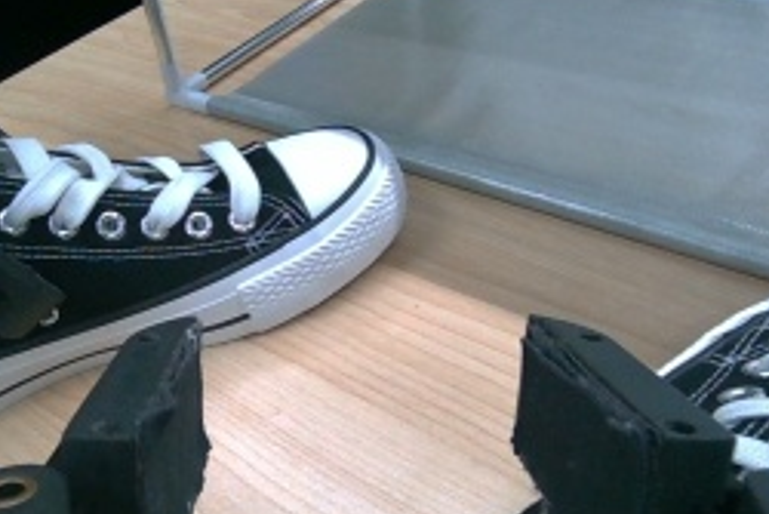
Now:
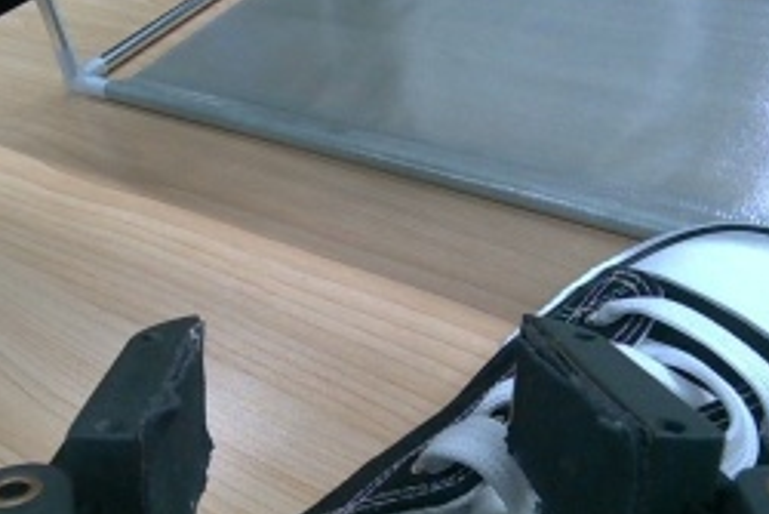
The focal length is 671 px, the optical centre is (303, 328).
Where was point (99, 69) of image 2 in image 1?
[200, 84]
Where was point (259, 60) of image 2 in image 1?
[359, 79]
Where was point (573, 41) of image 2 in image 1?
[687, 69]
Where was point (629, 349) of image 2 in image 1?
out of view
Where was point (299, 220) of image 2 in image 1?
[409, 244]
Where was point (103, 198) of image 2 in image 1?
hidden
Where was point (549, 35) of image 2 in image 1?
[661, 62]
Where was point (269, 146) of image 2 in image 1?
hidden
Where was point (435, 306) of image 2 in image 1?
hidden
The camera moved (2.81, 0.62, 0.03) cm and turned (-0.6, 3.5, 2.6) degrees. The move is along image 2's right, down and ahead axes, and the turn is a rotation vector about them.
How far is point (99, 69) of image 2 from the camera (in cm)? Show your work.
Match in image 1: (200, 84)
Lens distortion: small
Corrected for the turn = (200, 84) rotated by (0.6, -3.5, -2.6) degrees = (146, 79)
Shift in x = 146 − 99 = 47 px
Pixels from centre = 146 − 303 = -157 px
Depth = (focal length × move right − pixels from centre × move ahead) / shift = (671 × 2.81 − (-157) × 0.03) / 47 = (1885.51 − (-4.71)) / 47 = 1890.22 / 47 = 40.2 cm
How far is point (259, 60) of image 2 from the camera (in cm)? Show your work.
Match in image 1: (359, 79)
Lens distortion: small
Corrected for the turn = (359, 79) rotated by (0.6, -3.5, -2.6) degrees = (307, 70)
Shift in x = 307 − 259 = 48 px
Pixels from centre = 307 − 303 = 4 px
Depth = (focal length × move right − pixels from centre × move ahead) / shift = (671 × 2.81 − 4 × 0.03) / 48 = (1885.51 − 0.12) / 48 = 1885.39 / 48 = 39.3 cm
